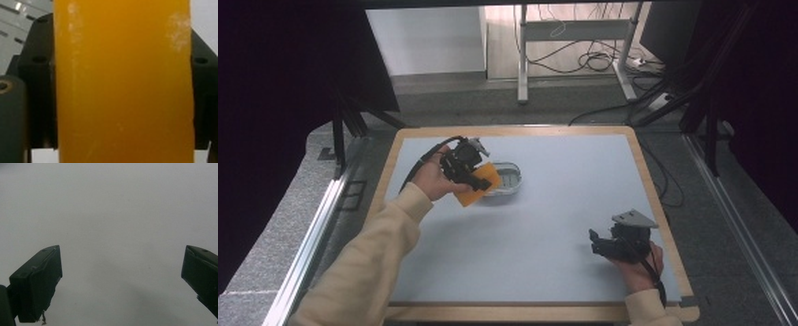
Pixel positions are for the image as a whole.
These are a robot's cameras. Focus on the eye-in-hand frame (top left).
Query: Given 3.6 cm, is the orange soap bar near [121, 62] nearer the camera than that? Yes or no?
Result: no
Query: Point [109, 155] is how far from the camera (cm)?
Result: 7.9 cm
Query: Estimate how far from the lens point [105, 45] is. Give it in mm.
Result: 76 mm
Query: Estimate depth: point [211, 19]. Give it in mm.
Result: 239 mm
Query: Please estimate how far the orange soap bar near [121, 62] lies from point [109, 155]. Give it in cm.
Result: 2.3 cm
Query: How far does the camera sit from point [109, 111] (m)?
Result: 0.078 m
